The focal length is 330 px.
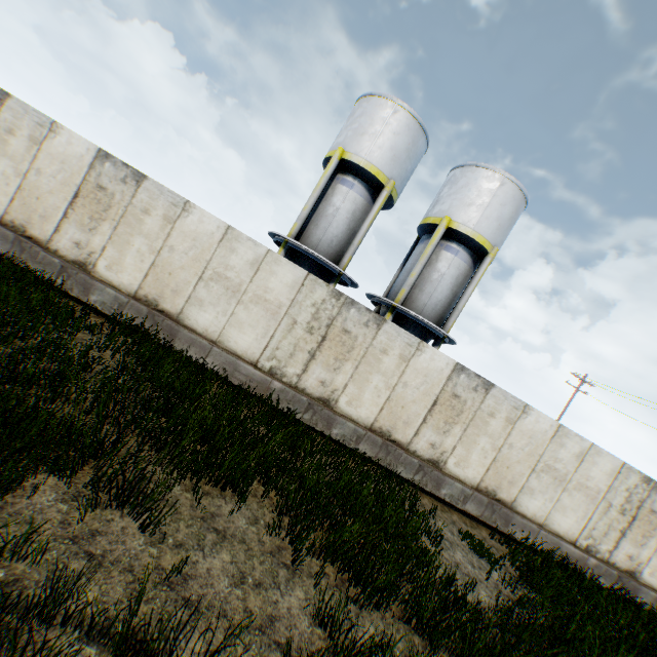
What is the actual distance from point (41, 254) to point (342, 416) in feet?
29.2

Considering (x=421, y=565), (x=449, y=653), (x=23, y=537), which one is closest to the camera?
(x=23, y=537)

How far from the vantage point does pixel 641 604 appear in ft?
31.3

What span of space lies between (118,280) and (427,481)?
10.2 meters

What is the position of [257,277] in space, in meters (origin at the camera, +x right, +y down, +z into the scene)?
(-1.92, -1.36, 8.82)

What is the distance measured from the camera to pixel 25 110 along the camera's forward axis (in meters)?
8.16

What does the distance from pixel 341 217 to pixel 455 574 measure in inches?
519

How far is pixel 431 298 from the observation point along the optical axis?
1545 cm

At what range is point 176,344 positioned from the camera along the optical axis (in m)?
8.77

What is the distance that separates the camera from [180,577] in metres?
3.31

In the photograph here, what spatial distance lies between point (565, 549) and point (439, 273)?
1095 centimetres

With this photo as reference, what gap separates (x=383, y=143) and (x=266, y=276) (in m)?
9.59

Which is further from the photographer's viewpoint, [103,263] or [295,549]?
[103,263]

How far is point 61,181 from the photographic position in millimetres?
8336

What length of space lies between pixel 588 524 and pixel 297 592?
10638mm

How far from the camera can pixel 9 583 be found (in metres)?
2.54

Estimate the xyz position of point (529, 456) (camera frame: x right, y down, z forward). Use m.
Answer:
(5.93, 3.78, 9.70)

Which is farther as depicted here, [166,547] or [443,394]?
[443,394]

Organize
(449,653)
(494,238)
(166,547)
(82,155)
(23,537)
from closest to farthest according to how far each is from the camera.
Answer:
(23,537) < (166,547) < (449,653) < (82,155) < (494,238)

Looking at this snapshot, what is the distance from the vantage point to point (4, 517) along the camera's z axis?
9.65 feet

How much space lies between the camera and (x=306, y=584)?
13.5ft

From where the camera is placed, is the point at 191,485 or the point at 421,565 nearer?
the point at 191,485

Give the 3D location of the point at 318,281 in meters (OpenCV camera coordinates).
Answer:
(-0.27, -1.27, 8.94)
